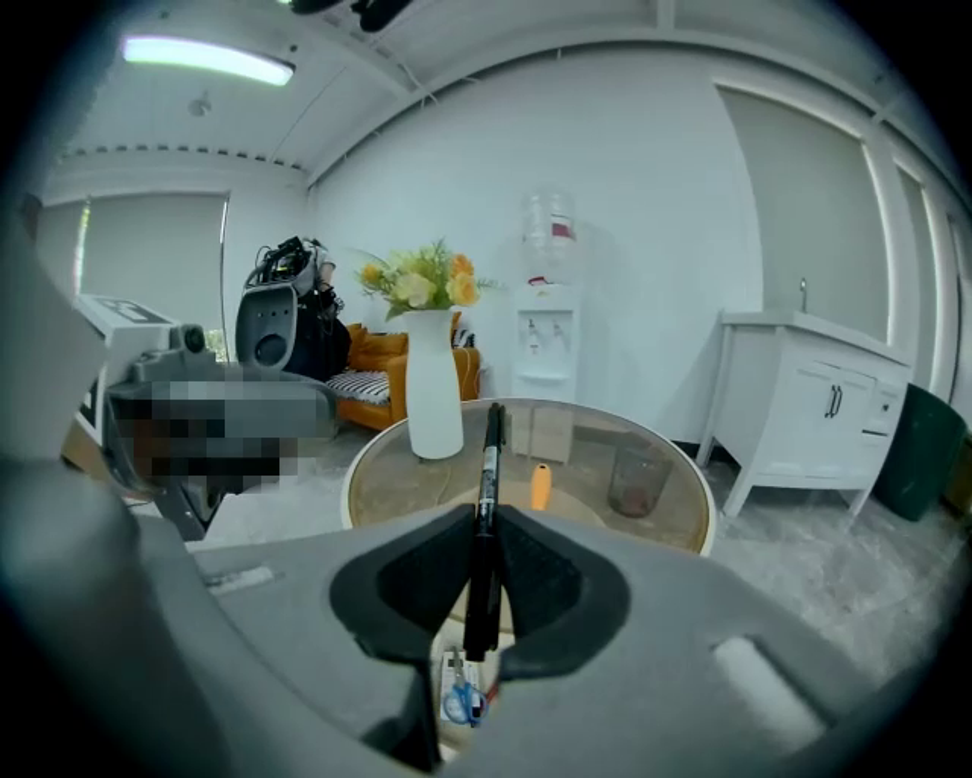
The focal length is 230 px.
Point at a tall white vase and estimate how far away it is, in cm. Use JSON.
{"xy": [430, 374], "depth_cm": 34.6}
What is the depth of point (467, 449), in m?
0.43
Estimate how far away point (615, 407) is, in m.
1.21
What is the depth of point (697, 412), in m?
0.99
